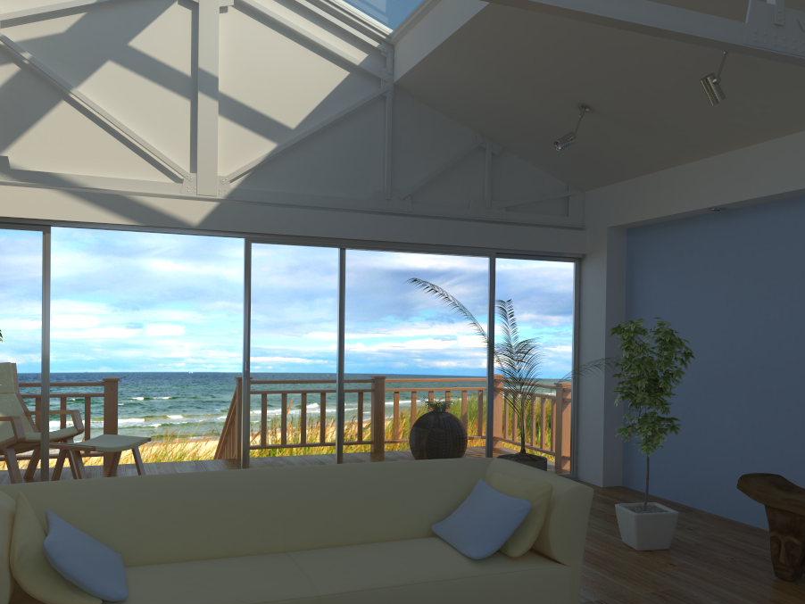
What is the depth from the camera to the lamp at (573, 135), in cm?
550.9
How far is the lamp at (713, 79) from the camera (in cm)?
423.9
